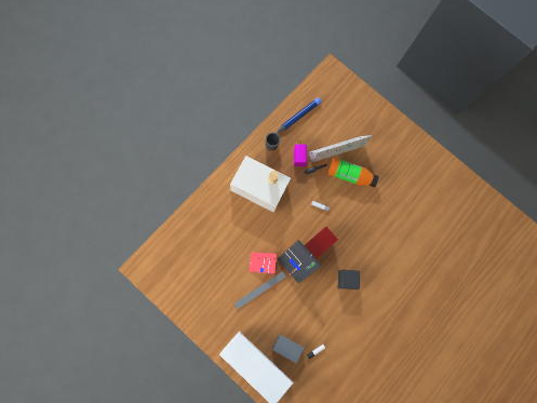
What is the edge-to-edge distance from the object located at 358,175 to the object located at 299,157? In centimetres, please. 5.8 cm
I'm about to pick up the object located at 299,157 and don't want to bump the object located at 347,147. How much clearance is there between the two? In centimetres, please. 0.8 cm
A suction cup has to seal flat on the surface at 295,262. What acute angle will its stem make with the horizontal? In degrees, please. 30 deg
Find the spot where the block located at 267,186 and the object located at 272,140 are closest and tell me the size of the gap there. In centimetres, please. 5.6 cm
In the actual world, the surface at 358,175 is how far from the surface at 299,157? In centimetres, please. 14.6 cm
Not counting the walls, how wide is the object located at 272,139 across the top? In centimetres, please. 3.0 cm
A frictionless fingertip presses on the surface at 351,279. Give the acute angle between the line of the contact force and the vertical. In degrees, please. 0 deg
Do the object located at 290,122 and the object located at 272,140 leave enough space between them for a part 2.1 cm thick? no
